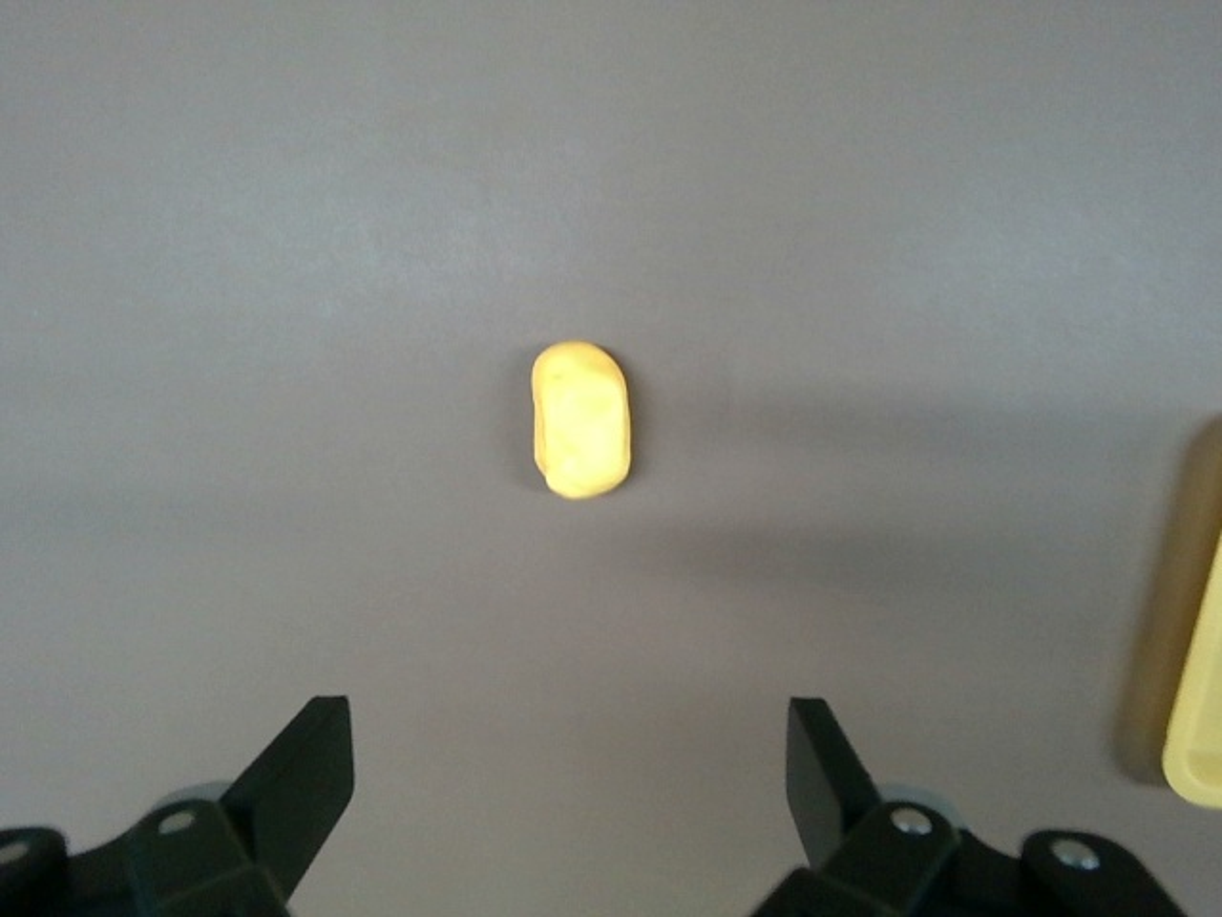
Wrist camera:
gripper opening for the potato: 0.05 m.
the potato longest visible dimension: 0.09 m.
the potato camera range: 0.39 m.
